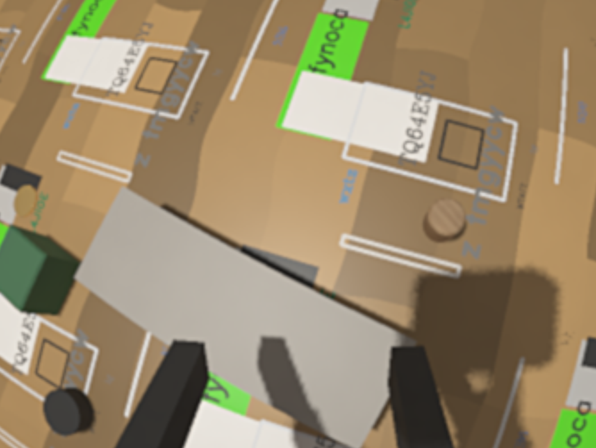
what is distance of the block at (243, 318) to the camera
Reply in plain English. The z-distance from the camera to the block at (243, 318) is 19.1 cm.
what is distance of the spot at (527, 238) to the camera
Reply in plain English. The z-distance from the camera to the spot at (527, 238) is 22.2 cm.
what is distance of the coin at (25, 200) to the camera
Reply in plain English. The z-distance from the camera to the coin at (25, 200) is 27.0 cm.
